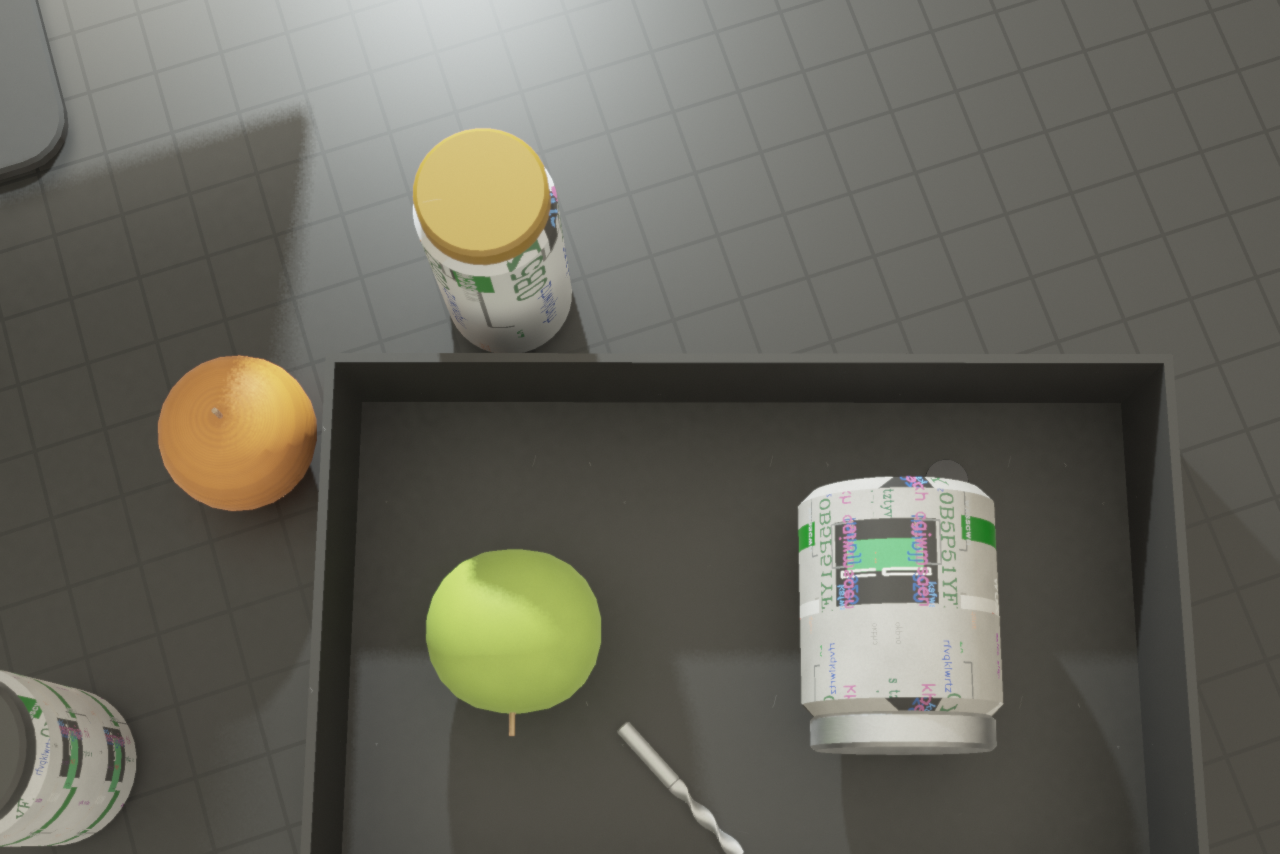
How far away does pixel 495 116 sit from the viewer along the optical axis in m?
0.86

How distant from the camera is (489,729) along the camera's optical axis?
784 millimetres

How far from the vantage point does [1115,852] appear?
2.518 feet

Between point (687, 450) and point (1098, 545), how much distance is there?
20.2cm

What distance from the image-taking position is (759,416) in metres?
0.82

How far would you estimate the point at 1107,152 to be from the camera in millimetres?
851

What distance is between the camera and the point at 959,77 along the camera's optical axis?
0.86 meters

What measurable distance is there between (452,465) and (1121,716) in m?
0.34

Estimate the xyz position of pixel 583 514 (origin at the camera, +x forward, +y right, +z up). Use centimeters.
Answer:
(80.7, -2.7, -4.2)

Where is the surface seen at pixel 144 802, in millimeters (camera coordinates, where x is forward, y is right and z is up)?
(780, -231, -175)

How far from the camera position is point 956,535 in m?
0.72

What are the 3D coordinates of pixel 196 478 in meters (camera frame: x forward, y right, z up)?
(0.760, -0.202, -0.023)

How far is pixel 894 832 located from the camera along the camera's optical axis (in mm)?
771

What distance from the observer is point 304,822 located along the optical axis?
2.311 feet

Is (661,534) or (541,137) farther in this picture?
(541,137)

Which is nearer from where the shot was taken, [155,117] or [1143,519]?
[1143,519]

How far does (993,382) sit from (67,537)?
0.45 metres

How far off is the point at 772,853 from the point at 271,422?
0.30 metres

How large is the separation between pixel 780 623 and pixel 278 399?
10.11 inches

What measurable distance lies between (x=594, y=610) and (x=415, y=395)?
0.15 metres

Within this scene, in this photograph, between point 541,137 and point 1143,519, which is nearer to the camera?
point 1143,519
